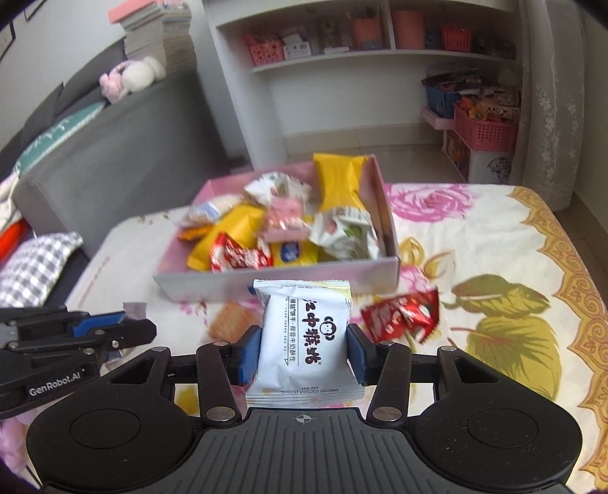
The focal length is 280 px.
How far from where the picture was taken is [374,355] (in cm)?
9.8

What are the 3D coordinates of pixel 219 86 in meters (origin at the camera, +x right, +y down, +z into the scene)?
(-0.344, -0.708, 0.940)

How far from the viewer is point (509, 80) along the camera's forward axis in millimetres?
591

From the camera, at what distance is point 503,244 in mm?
264

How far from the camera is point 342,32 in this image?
0.748 m

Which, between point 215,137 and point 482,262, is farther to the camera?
point 215,137

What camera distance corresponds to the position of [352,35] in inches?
29.25

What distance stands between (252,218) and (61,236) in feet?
1.428

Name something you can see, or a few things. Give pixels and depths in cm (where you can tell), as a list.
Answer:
- grey sofa (114, 152): 54.5 cm
- wafer pack (232, 321): 24.8 cm
- floral tablecloth (494, 236): 27.6 cm
- box (376, 194)
- checked cushion (34, 266)
- white snack packet (306, 334): 13.2 cm

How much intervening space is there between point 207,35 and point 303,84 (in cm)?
44.7

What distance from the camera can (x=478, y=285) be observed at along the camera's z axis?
0.783 feet

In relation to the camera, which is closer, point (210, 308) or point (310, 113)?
point (210, 308)

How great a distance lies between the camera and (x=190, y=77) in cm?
82.8

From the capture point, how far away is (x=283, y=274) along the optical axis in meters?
0.246

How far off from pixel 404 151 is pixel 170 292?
1086 mm

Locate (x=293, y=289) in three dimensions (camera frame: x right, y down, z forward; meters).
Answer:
(-0.006, 0.014, 0.147)

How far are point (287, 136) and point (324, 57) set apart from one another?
447 millimetres

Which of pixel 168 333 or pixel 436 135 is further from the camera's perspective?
pixel 436 135
